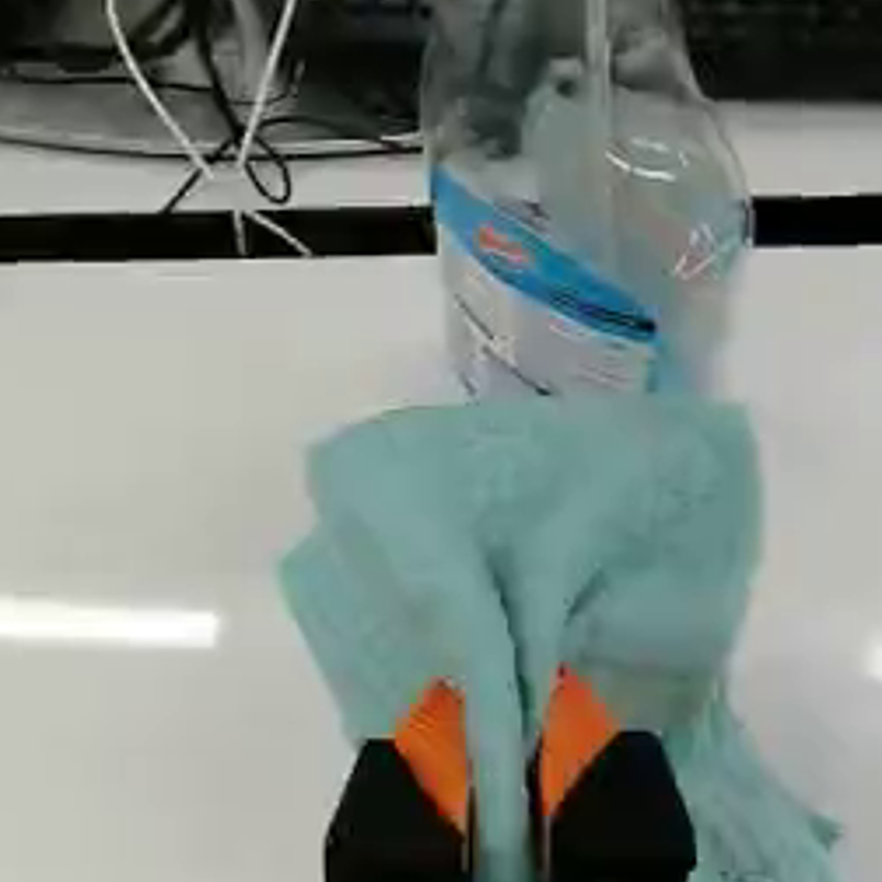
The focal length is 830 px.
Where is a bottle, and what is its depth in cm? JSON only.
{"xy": [593, 211], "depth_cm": 22.6}
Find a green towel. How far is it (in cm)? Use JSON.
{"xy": [502, 544], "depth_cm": 15.4}
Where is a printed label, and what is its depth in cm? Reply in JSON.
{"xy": [540, 327], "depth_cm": 26.1}
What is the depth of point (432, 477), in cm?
16.0
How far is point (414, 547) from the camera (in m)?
0.153
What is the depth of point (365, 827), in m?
0.120
